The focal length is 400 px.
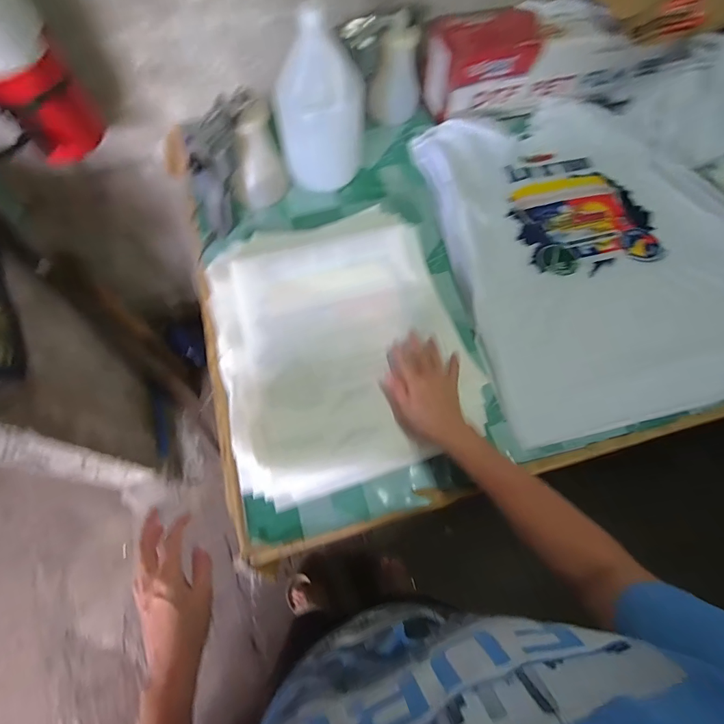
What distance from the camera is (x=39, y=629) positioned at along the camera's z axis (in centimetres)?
139.0

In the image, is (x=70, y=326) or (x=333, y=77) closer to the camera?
(x=333, y=77)

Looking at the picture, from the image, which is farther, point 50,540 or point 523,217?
point 50,540

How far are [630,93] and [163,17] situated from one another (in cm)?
97.8

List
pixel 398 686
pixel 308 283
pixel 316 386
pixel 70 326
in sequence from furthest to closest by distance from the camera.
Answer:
pixel 70 326
pixel 308 283
pixel 316 386
pixel 398 686

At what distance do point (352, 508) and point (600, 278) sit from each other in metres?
0.597

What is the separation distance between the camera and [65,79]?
67.9 cm

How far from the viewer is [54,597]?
1416 millimetres

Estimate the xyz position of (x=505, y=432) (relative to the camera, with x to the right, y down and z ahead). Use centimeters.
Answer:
(21.6, 10.6, 60.7)

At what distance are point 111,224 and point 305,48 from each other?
0.710 meters

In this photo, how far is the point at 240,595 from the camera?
4.012 ft

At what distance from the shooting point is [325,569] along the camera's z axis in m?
1.241

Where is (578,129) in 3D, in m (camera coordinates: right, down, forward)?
(0.504, -0.541, 0.936)

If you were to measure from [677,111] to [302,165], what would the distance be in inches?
31.88

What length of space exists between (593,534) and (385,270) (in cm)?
46.7

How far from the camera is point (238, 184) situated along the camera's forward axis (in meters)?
0.753

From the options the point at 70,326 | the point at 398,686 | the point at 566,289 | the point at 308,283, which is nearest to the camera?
the point at 398,686

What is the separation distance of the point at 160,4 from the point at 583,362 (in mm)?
1029

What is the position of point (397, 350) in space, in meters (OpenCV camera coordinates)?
(0.054, -0.017, 0.609)

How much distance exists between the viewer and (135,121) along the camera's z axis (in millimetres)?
858

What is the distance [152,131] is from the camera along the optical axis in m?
0.888

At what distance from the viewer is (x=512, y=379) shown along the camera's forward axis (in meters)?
0.890

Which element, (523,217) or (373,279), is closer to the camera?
(373,279)
